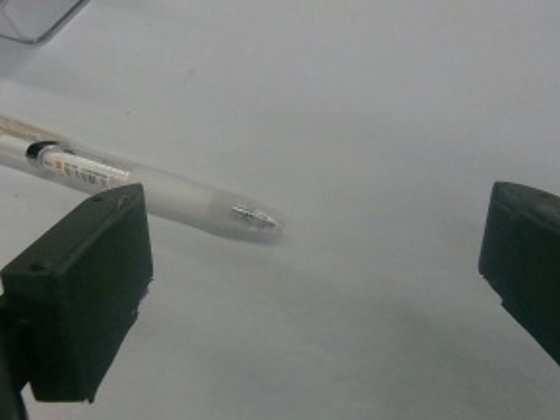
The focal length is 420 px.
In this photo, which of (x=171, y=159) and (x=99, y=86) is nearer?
(x=171, y=159)

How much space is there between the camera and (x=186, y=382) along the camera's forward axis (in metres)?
0.119

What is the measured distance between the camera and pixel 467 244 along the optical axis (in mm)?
135

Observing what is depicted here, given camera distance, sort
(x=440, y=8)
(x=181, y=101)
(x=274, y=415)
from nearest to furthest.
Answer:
(x=274, y=415), (x=181, y=101), (x=440, y=8)

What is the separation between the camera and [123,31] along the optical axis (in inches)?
7.82

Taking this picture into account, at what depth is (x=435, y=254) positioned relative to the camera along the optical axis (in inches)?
5.27

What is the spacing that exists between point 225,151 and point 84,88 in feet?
0.243

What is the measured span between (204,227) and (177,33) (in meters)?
0.104

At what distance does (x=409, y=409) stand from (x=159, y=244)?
0.299ft

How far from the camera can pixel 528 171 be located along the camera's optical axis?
14.7cm

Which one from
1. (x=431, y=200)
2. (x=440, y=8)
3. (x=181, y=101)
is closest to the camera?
(x=431, y=200)

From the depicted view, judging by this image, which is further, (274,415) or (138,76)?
(138,76)

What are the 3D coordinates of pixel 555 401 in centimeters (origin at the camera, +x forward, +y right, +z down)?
(11.1, 7.4, 5.2)

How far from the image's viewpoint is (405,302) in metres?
0.127

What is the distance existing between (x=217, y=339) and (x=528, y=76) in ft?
0.522

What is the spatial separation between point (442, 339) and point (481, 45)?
13.1 centimetres

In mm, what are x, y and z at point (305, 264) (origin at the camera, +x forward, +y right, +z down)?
(135, 8, 17)

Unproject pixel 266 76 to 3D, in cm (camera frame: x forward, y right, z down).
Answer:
(17.8, -0.6, -5.7)

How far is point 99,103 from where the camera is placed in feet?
0.578

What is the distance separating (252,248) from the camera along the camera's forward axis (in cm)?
13.9

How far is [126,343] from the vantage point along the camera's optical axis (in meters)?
0.126

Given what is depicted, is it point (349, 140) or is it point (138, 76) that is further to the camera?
point (138, 76)

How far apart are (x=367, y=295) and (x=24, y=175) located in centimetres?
13.4
